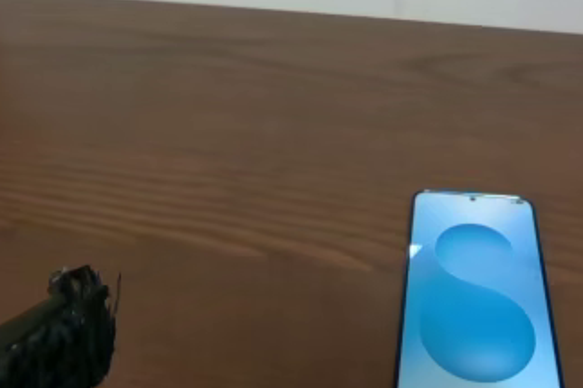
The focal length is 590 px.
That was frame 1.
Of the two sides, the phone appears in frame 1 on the right.
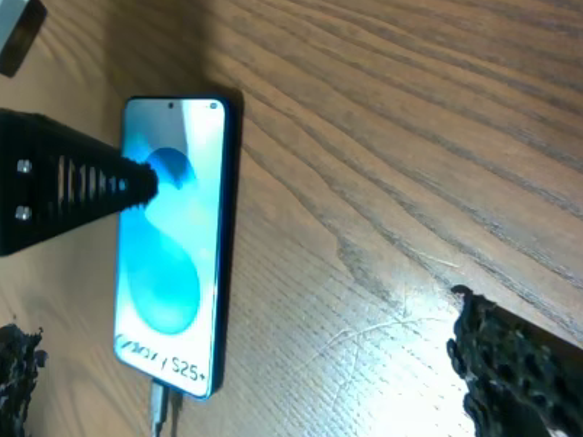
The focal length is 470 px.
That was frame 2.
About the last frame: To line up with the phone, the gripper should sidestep left.
